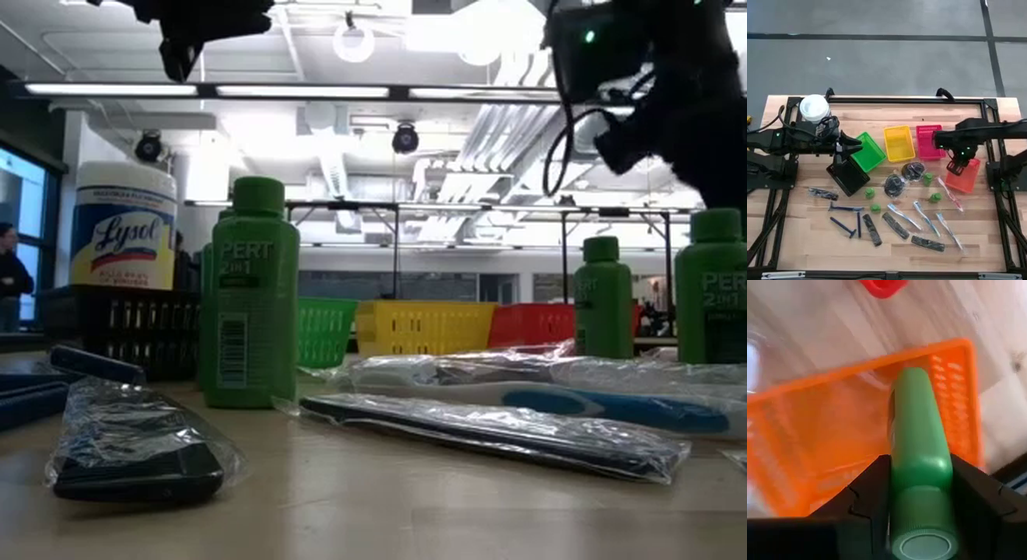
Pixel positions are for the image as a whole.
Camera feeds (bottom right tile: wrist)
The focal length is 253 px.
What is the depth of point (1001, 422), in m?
0.235
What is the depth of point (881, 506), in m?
0.070
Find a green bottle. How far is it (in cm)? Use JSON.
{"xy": [916, 447], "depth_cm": 8.9}
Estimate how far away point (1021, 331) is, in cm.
19.7
